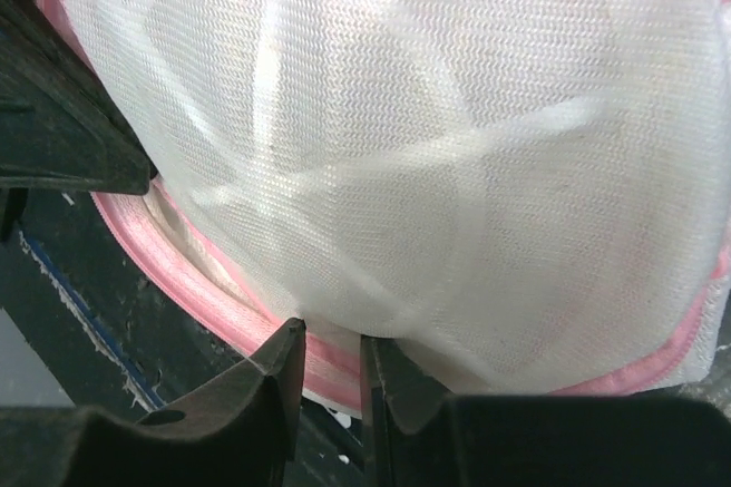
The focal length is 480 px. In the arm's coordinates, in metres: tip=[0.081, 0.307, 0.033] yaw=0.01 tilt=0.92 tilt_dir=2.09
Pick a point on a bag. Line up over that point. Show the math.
Bag: pixel (474, 178)
Where the gripper would land: (329, 329)
Error right in the image ~ 0.051 m
Error up in the image ~ 0.041 m
Image right, in the arm's axes = (cos(yaw), sin(yaw)) = (cos(0.01), sin(0.01)) = (1.000, 0.010)
Image up, in the arm's axes = (-sin(yaw), cos(yaw)) = (-0.010, 1.000)
Move = error right * image right + error up * image up = 0.051 * (1.000, 0.010) + 0.041 * (-0.010, 1.000) = (0.051, 0.042) m
New position = tip + move = (0.081, 0.307) + (0.051, 0.042) = (0.132, 0.349) m
Distance to move = sqrt(0.051**2 + 0.042**2) = 0.066 m
Lined up to begin with (within 0.02 m)? 0.066 >= 0.02, so no
